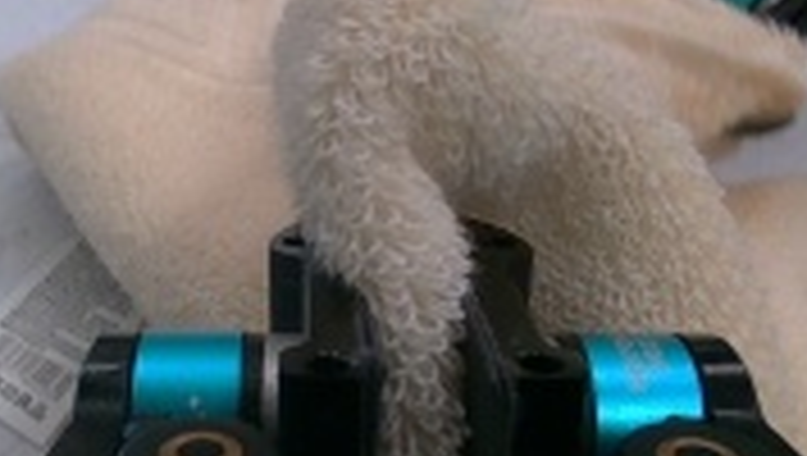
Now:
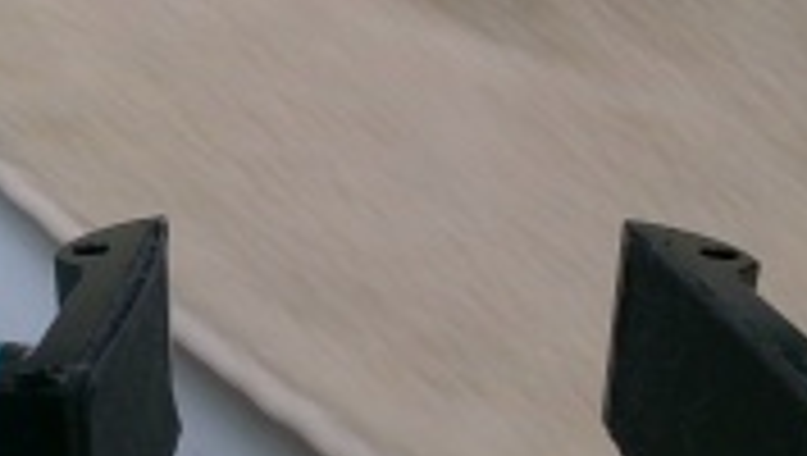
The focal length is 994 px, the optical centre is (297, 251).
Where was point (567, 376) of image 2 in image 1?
hidden
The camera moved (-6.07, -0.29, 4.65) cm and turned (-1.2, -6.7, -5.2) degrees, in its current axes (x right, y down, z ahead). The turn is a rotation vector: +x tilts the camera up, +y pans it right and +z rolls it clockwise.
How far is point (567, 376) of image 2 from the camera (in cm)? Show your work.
Match in image 1: hidden, so can't triangulate
Estimated depth ≈ 17.2 cm
